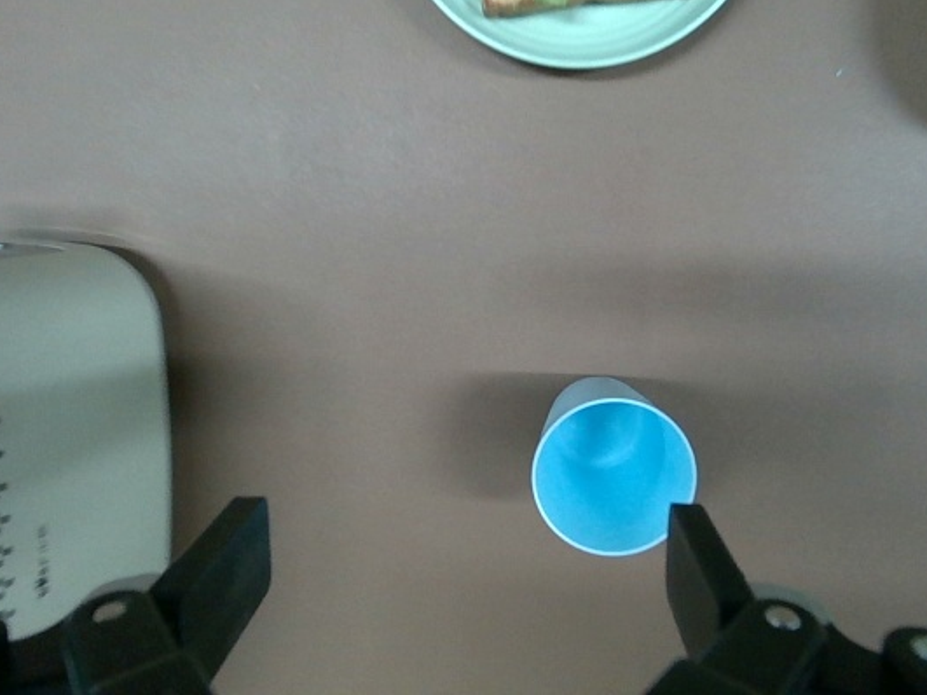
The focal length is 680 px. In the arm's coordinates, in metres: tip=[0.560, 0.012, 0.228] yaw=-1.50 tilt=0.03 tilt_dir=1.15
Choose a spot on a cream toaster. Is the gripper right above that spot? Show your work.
Cream toaster: at (53, 433)
Spot straight below the gripper: (505, 360)
Gap right in the image ≈ -0.192 m
Gap up in the image ≈ -0.007 m
Image right, in the arm's axes = (cos(yaw), sin(yaw)) = (cos(-1.50), sin(-1.50)) = (0.071, -0.997)
Image up, in the arm's axes = (-sin(yaw), cos(yaw)) = (0.997, 0.071)
Move = gap right · image right + gap up · image up = -0.192 · (0.071, -0.997) + (-0.007) · (0.997, 0.071) = (-0.021, 0.191) m
New position = tip + move = (0.560, 0.012) + (-0.021, 0.191) = (0.539, 0.203) m
Length of the move = √((-0.021)² + 0.191²) = 0.192 m
Lined up (within 0.02 m)? 0.192 ≥ 0.02, so no
